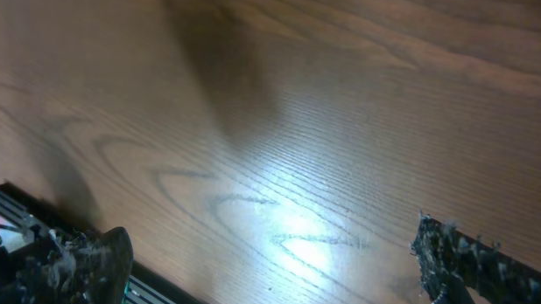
Operator: Can you measure the surface at 29,40 to the surface at 471,193?
Robot: About 24.7 inches.
Operator: Can you measure the surface at 419,56 to the surface at 208,144?
Robot: About 9.7 inches.
Operator: Can you measure the surface at 352,193 to the surface at 6,262?
Robot: About 19.8 inches.
Operator: Identify whichever of the surface at 208,144 and the surface at 352,193 lies farther from the camera.
Robot: The surface at 208,144.
Operator: Is the surface at 6,262 at less than 37 inches from the camera? Write 1 for yes and 0 for no.
Robot: 1
Operator: Can you tell if the surface at 419,56 is closer to the camera than the surface at 29,40? Write 1 for yes and 0 for no.
Robot: 1
Operator: Checking: how far is the surface at 354,239 from my camera right now?
Robot: About 12.3 inches.
